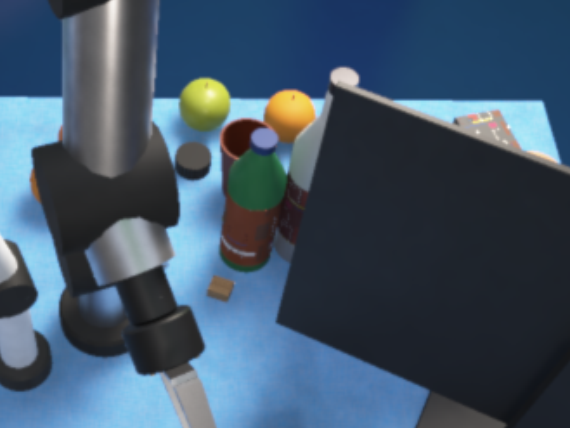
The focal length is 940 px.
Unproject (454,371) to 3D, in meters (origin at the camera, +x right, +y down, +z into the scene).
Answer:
(0.181, 0.169, 1.019)

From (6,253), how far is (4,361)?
0.704 feet

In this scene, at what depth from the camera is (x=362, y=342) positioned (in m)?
1.048

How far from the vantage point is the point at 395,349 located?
3.387ft

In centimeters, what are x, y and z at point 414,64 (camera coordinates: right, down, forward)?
(31.3, -36.0, 241.8)

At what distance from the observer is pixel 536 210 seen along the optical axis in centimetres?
80.7

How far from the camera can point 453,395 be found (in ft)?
3.458

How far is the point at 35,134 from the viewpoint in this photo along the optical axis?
1329 millimetres

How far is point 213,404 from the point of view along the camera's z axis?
1.111 meters

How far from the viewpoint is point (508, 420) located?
1045 mm

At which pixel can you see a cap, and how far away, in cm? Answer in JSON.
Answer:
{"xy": [193, 160], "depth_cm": 130.6}

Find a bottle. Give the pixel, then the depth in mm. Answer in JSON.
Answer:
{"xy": [253, 205], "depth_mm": 1121}

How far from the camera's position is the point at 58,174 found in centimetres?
68.8

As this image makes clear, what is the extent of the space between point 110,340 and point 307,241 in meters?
0.301

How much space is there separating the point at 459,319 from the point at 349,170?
0.206m
